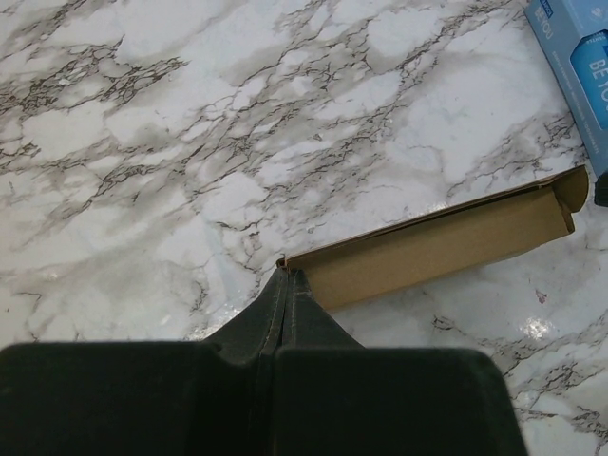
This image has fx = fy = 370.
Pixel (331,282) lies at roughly 0.15 m from the camera.
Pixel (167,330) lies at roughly 0.23 m from the camera.
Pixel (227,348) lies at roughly 0.07 m from the camera.
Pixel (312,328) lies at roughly 0.09 m from the camera.
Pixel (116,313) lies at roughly 0.23 m from the camera.
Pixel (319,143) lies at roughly 0.27 m from the camera.
